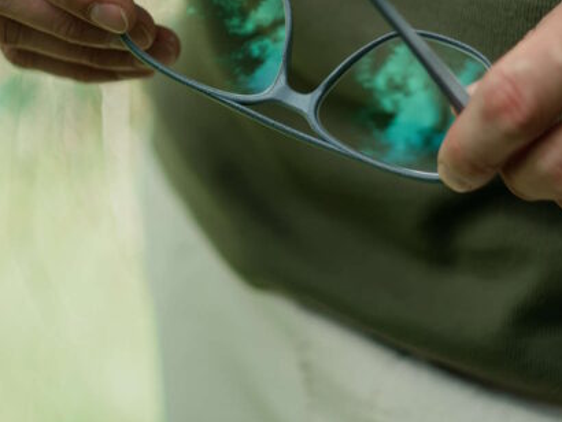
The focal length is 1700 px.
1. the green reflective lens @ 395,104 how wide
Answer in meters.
roughly 0.057 m
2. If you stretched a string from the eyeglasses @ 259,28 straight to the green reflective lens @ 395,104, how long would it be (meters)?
roughly 0.067 m
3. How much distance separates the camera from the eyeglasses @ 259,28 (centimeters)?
roughly 60.8 cm
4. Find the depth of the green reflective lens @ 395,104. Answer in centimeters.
roughly 56.6 cm
